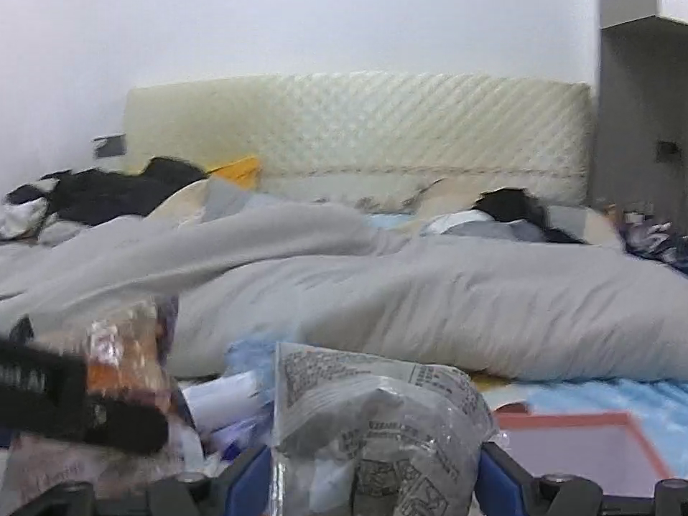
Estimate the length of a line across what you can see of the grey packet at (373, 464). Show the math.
True span ≈ 5.2 cm
Endpoints: (272, 440), (473, 488)
Span in pixels = √((473 - 272)² + (488 - 440)²) = 207 px
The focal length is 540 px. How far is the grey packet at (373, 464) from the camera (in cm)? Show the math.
Distance from the camera = focal length × true span / span in pixels = 540 × 5.2 / 207 = 13.6 cm
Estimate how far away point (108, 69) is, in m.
1.859
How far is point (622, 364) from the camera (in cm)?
73.7
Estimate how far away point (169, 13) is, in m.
1.773
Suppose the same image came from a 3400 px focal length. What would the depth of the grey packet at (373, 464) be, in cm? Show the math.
Distance from the camera = focal length × true span / span in pixels = 3400 × 5.2 / 207 = 85.4 cm
